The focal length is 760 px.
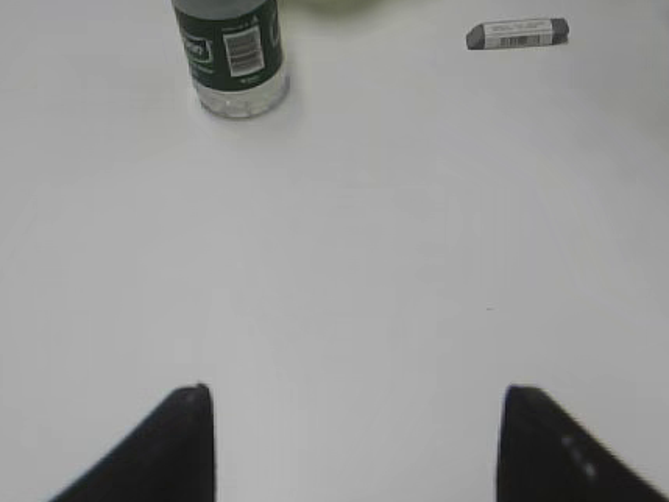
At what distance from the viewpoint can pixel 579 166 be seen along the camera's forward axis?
17.56 inches

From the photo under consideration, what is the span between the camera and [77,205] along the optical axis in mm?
448

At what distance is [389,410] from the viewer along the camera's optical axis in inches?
14.38

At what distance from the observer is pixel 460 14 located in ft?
1.733

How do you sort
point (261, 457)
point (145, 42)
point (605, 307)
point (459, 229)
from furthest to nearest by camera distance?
point (145, 42) → point (459, 229) → point (605, 307) → point (261, 457)

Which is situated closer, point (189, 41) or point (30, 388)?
point (30, 388)

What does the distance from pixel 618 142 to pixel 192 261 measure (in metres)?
0.258

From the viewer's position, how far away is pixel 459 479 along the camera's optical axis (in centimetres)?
34.6

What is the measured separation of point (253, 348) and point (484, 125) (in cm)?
20.0

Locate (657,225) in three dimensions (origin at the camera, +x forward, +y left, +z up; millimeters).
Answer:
(419, -176, 14)

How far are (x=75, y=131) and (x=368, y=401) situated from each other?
10.15 inches

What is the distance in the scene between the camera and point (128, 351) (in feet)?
1.281

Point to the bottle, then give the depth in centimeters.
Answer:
(230, 5), 41.5 centimeters

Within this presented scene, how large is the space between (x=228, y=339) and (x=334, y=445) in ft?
0.257

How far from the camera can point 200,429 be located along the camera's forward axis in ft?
0.358

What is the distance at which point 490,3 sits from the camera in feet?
1.754

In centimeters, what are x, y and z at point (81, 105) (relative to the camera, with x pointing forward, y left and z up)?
(49.5, 16.3, 9.4)

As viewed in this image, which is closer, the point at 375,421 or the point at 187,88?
the point at 375,421
